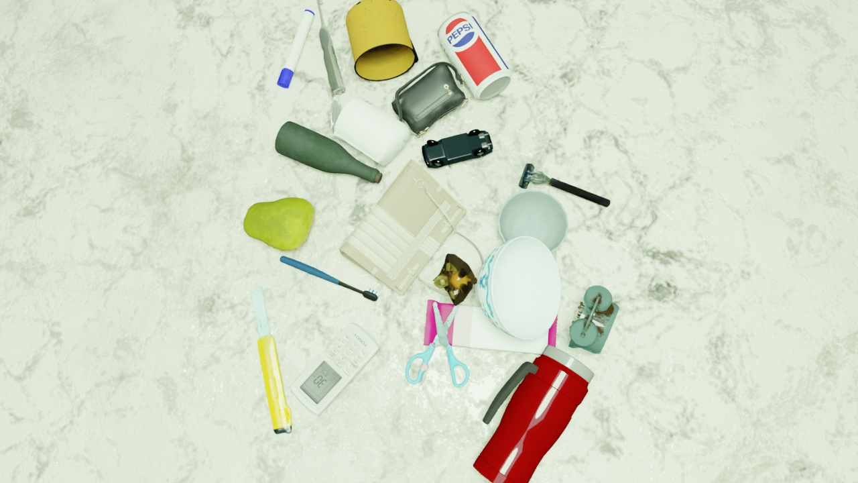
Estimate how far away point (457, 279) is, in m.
0.846
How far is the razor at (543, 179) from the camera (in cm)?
96.5
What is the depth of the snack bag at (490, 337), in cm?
92.1
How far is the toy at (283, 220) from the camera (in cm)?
95.2
